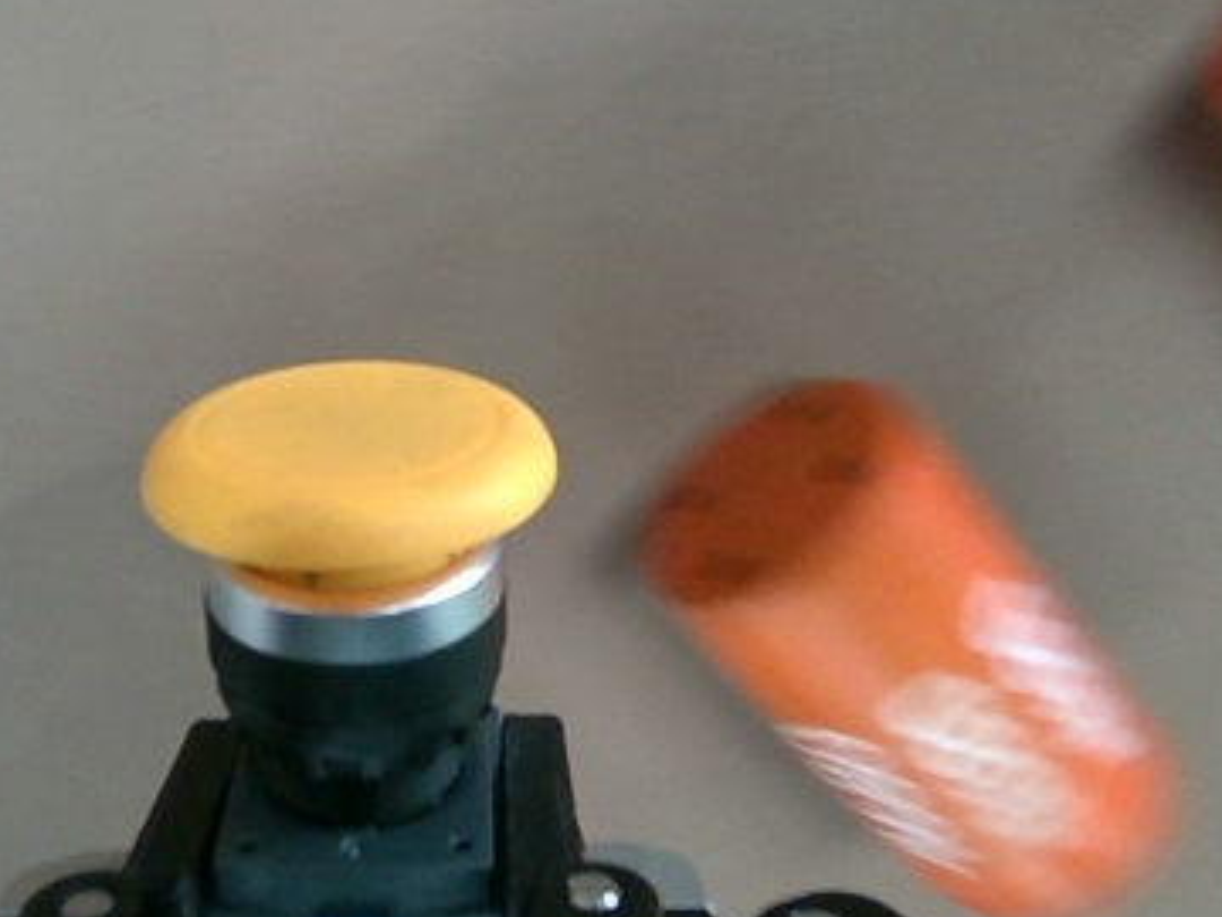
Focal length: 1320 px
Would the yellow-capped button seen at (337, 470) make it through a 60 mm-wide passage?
Yes.

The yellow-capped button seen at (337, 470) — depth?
4.8 in from the camera.

